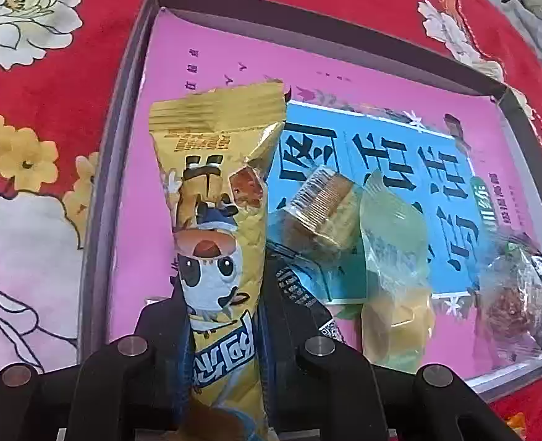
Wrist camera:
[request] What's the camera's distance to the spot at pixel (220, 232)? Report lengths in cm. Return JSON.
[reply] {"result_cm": 8.8}
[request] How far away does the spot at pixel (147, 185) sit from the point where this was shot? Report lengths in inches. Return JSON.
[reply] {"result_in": 6.2}
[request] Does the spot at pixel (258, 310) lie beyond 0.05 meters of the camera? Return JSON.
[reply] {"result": true}
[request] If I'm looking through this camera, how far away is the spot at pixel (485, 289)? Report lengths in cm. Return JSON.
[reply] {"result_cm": 19.1}
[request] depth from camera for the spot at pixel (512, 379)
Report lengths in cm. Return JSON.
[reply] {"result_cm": 17.3}
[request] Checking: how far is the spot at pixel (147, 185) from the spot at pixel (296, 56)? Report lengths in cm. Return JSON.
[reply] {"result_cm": 13.6}
